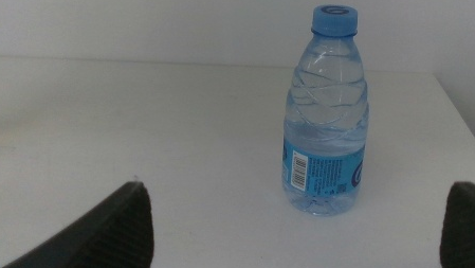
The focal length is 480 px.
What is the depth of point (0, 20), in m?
0.62
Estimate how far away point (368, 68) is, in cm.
63.9
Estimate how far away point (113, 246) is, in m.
0.09
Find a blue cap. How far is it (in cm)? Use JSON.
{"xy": [334, 17], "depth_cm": 32.7}
